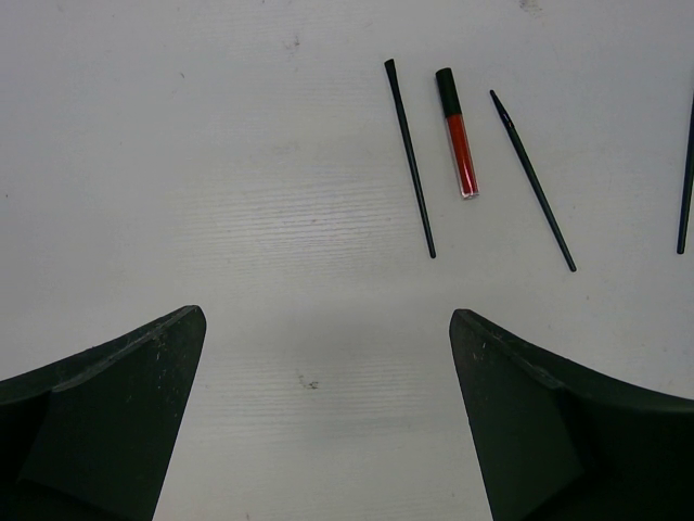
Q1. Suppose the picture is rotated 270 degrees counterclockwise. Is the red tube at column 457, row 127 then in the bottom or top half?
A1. bottom

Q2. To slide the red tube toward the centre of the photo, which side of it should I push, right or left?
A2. right

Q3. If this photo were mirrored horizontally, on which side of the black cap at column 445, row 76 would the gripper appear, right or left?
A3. right

